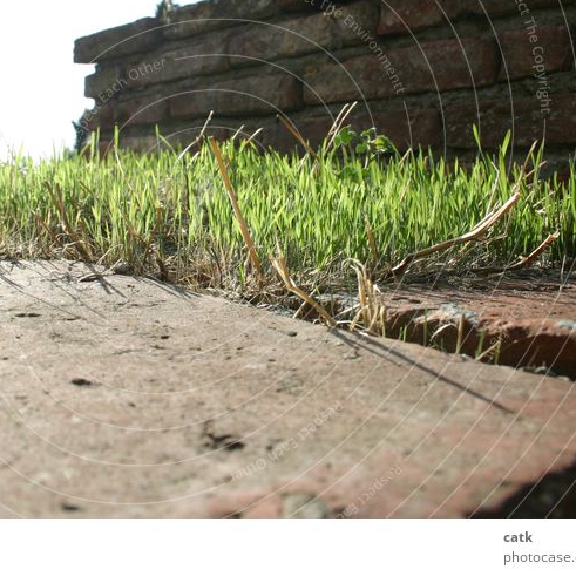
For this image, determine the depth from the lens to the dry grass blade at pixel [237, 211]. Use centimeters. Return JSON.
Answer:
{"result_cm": 59}
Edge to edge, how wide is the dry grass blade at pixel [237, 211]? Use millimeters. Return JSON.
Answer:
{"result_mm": 4}
